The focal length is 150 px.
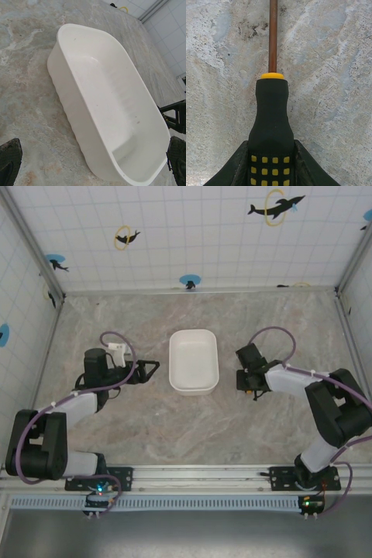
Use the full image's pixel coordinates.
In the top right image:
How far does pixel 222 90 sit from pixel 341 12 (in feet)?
0.300

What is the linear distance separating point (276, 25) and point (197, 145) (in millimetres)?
94

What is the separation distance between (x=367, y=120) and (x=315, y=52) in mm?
54

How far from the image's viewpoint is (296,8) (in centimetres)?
9.8

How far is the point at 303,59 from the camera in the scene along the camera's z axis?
9.8 cm

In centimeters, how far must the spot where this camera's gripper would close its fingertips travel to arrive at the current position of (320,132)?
3.3

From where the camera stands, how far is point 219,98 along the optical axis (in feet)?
0.321

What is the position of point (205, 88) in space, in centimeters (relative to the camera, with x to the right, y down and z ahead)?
(-4.9, -0.3, 9.8)

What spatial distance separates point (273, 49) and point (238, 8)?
0.123 feet

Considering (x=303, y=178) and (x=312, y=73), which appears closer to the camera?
(x=303, y=178)

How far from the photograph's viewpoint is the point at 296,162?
0.072 meters

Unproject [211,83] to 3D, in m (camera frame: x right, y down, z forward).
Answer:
(-0.045, -0.007, 0.098)

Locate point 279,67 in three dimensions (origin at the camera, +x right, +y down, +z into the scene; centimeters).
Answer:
(0.0, -1.7, 9.8)

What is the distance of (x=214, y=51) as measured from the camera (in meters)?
0.098

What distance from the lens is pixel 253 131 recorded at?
79mm

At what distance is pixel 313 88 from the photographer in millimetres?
98

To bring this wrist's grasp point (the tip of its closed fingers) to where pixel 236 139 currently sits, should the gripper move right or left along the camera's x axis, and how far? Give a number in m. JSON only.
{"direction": "left", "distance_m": 0.023}

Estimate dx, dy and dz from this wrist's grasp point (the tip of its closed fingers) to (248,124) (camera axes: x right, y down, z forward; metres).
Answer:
(-0.015, -0.014, 0.003)

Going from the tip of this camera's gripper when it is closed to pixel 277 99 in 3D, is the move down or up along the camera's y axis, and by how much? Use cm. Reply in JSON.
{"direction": "up", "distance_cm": 3.1}

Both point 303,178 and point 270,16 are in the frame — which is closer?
point 303,178

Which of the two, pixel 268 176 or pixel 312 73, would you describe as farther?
pixel 312 73

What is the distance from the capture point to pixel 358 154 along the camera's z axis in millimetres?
99

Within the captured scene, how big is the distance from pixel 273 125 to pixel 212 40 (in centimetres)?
6.9

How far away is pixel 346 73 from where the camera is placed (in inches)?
3.88
